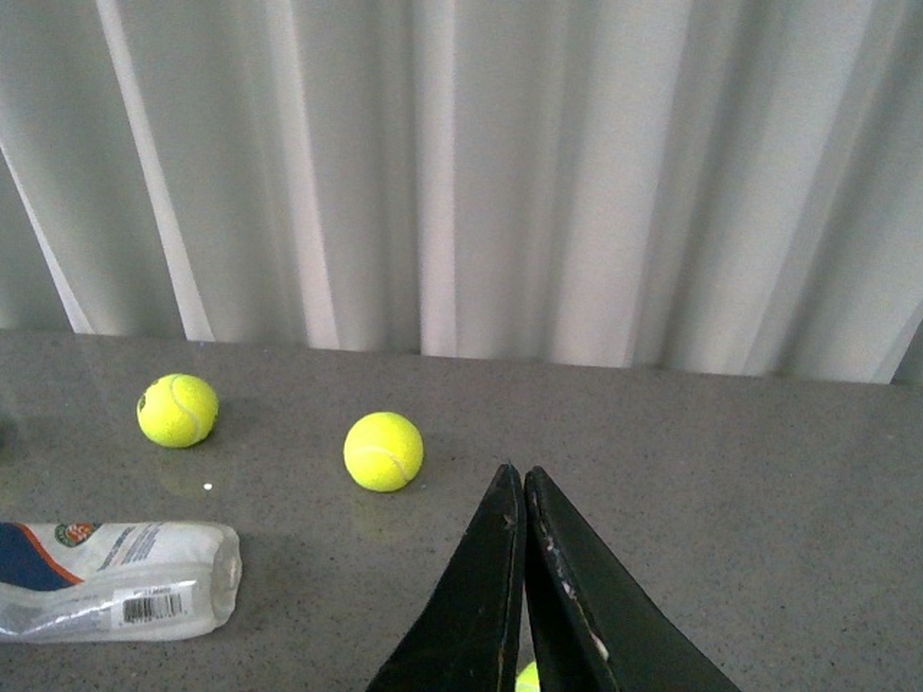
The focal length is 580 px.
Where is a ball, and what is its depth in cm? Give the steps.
Position in the image: (382, 447)
Edges: (343, 451), (423, 451)
Apparent span = 423 - 343 = 80 px
Actual span: about 6.7 cm
Distance = focal length * actual span / apparent span = 580 * 6.7 / 80 = 48.6 cm
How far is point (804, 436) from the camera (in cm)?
58.7
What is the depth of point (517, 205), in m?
0.597
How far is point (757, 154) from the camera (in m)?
0.557
